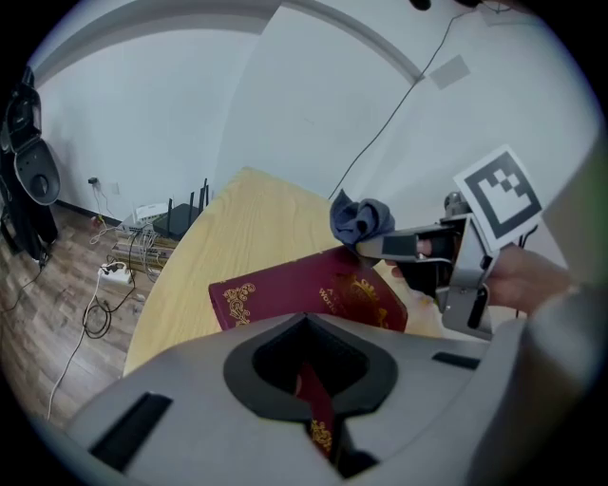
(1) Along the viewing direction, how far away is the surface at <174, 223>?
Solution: 20.2 inches
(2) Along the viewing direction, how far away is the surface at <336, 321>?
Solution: 3.8 inches
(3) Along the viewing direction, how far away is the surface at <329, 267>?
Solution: 6.9 inches
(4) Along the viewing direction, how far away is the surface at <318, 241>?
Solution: 11.6 inches
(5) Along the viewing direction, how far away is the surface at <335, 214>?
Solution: 6.7 inches
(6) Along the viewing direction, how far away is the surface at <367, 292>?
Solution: 6.8 inches
